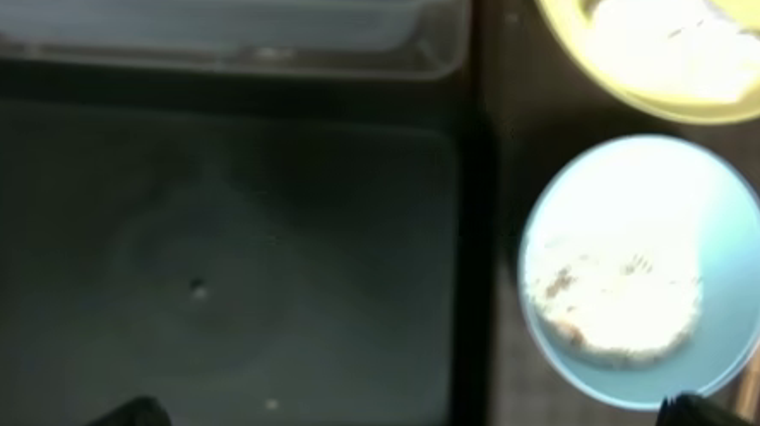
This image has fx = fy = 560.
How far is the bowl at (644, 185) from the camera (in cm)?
26.5
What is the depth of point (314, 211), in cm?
27.2
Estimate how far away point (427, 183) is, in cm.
28.1
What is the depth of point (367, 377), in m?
0.274
